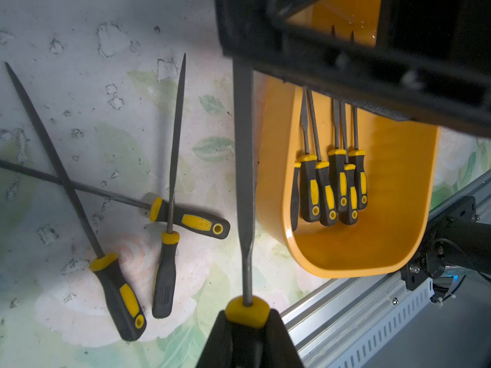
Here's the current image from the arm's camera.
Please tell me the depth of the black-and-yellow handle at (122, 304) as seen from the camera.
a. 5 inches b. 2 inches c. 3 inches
a
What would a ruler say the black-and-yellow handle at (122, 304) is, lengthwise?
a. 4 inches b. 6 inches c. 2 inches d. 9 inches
c
